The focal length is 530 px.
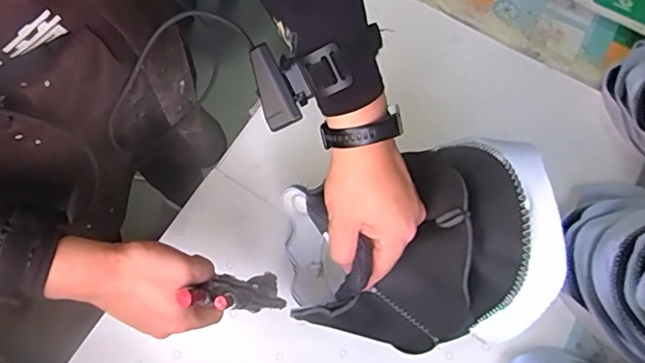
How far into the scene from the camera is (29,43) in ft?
0.917

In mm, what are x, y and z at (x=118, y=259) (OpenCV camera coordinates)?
(-164, 62, 398)

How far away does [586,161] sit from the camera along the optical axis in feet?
2.528

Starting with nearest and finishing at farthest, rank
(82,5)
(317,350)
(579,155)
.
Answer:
(82,5)
(317,350)
(579,155)

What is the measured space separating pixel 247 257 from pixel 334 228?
212mm

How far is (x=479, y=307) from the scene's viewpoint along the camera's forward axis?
1.605ft

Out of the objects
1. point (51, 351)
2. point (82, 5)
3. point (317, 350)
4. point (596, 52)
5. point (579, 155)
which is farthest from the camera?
point (51, 351)

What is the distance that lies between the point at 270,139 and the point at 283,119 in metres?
0.263

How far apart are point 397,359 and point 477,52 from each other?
449 mm

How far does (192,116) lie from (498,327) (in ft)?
1.232

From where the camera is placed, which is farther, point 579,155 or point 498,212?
point 579,155

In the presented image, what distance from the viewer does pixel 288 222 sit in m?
0.664

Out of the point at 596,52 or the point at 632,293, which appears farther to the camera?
the point at 596,52

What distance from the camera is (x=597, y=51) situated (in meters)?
0.863

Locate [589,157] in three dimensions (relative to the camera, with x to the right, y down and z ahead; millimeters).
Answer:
(341, -32, 775)

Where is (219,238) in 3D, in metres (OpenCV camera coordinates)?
(-0.131, 0.071, 0.643)

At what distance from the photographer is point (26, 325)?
1.262 metres

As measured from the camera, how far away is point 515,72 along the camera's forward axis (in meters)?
0.809

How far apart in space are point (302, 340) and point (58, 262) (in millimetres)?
323

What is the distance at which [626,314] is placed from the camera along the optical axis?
0.666m

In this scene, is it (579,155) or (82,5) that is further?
(579,155)

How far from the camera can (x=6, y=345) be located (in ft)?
4.030

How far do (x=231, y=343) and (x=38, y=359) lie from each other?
939mm
